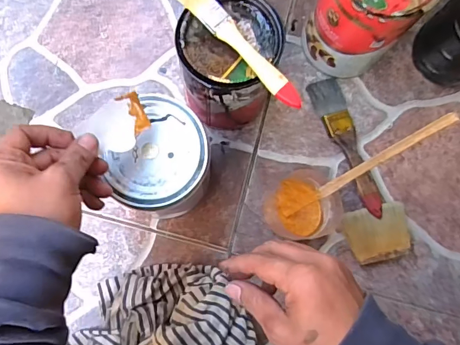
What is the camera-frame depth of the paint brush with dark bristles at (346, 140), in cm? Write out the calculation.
Edges: (319, 80), (376, 217)
Physical span across the line of sight ≈ 17.4 cm
Span in the image = √((376 − 319)² + (217 − 80)²) = 148 px
Focal length ≈ 420 px
Distance from the camera = focal length × physical span ÷ span in the image = 420 × 17.4 ÷ 148 = 49.4 cm
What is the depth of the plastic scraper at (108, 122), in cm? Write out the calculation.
Edges: (78, 135), (132, 91)
Physical span across the line of sight ≈ 5.8 cm
Span in the image = √((132 − 78)² + (135 − 91)²) = 70 px
Distance from the camera = focal length × physical span ÷ span in the image = 420 × 5.8 ÷ 70 = 34.8 cm
